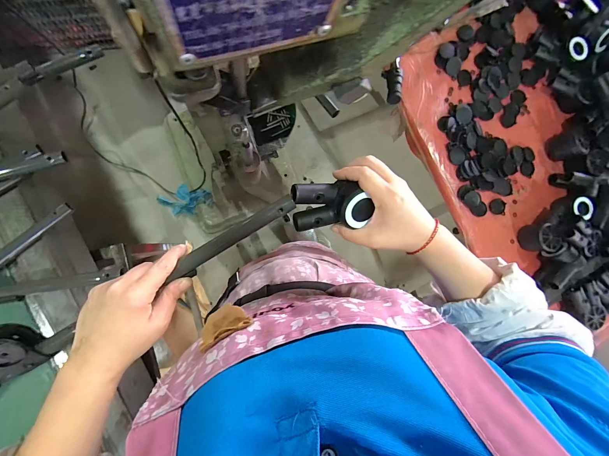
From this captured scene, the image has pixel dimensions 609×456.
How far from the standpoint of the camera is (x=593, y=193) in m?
0.606

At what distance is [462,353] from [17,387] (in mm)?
654

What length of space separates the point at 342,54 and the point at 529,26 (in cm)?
73.9

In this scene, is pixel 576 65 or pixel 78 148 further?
pixel 78 148

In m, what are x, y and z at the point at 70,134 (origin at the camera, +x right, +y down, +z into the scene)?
(-0.991, -0.399, 1.187)

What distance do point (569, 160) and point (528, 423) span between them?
27.85 inches

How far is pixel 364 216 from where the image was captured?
1.084 ft

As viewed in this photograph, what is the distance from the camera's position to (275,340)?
0.683ft

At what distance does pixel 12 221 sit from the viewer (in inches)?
17.15

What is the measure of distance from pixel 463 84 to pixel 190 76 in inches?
25.77

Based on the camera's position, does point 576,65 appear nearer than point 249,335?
No

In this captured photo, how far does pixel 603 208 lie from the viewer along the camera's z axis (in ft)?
1.917

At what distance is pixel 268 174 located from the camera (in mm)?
1236

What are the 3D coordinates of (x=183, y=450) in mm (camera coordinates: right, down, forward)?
(-75, 139, 174)

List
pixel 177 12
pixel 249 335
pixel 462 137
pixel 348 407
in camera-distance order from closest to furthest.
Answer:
pixel 177 12, pixel 348 407, pixel 249 335, pixel 462 137

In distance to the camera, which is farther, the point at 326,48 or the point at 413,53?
the point at 413,53

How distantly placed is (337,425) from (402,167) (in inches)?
49.97

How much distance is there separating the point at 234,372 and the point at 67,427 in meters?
0.192

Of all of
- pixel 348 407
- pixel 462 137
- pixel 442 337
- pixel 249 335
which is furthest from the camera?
pixel 462 137

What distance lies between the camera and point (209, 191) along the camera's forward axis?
1.201m

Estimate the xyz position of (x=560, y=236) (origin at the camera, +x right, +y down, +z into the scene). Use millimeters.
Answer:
(530, 18, 579)

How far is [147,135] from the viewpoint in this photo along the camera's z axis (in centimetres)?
128.1

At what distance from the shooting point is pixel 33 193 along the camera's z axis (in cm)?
46.6
